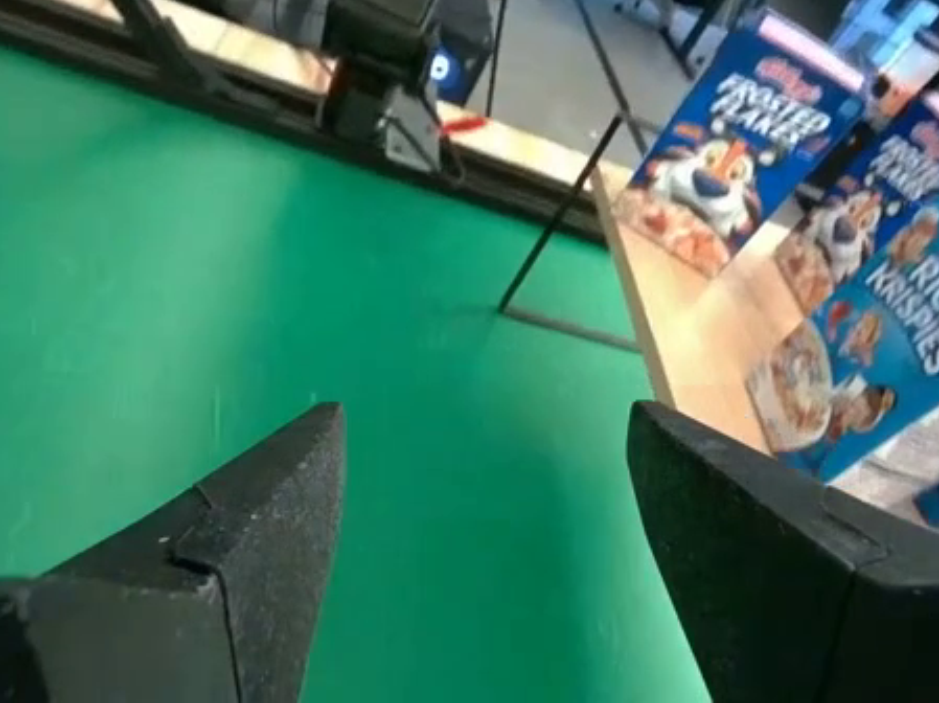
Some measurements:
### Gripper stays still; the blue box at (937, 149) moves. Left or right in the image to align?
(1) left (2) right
1

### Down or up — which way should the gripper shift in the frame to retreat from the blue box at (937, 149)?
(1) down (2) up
1

